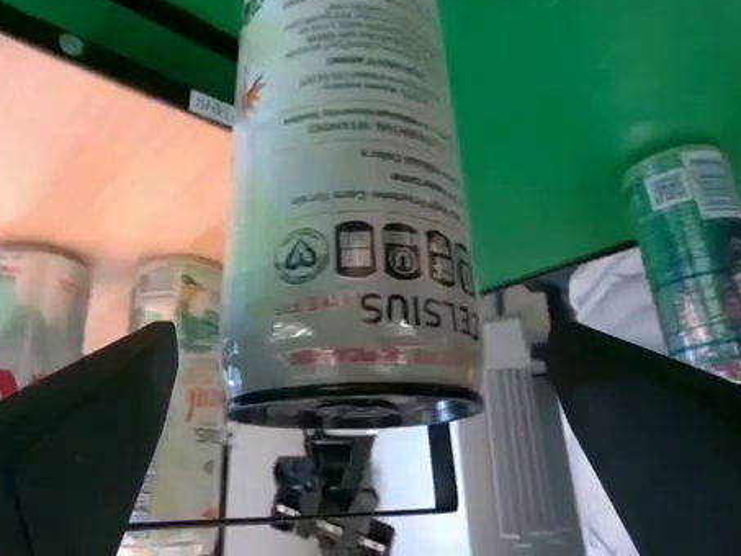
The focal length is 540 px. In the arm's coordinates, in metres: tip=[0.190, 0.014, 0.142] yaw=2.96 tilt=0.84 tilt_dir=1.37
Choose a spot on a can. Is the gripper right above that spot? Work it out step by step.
Can: pixel (352, 213)
Spot straight below the gripper: (377, 354)
Gap right in the image ≈ -0.006 m
Gap up in the image ≈ 0.015 m
Image right, in the arm's axes = (cos(yaw), sin(yaw)) = (cos(2.96), sin(2.96)) = (-0.984, 0.181)
Image up, in the arm's axes = (-sin(yaw), cos(yaw)) = (-0.181, -0.984)
Move = gap right × image right + gap up × image up = -0.006 × (-0.984, 0.181) + 0.015 × (-0.181, -0.984) = (0.003, -0.016) m
New position = tip + move = (0.190, 0.014) + (0.003, -0.016) = (0.193, -0.002) m
Length of the move = √(0.003² + (-0.016)²) = 0.016 m
Lined up (within 0.02 m)? 0.016 < 0.02, so yes
